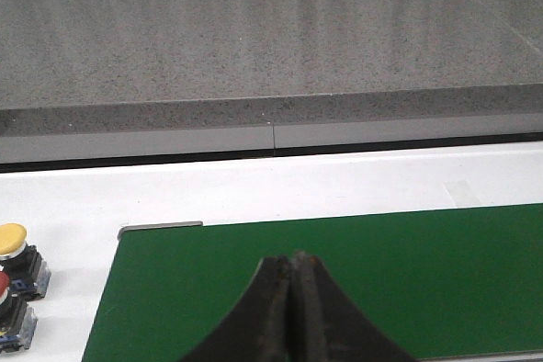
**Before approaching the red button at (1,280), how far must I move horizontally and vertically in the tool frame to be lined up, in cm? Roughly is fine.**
To center the red button at (1,280) on the tool axis, the gripper moves 24 cm left and 14 cm down.

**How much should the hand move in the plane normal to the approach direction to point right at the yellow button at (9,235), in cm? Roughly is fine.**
It's 25 cm left and 12 cm down in the gripper's frame.

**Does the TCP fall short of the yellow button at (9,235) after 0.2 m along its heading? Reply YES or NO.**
YES

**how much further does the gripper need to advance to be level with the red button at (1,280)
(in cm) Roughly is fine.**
It's 23 cm.

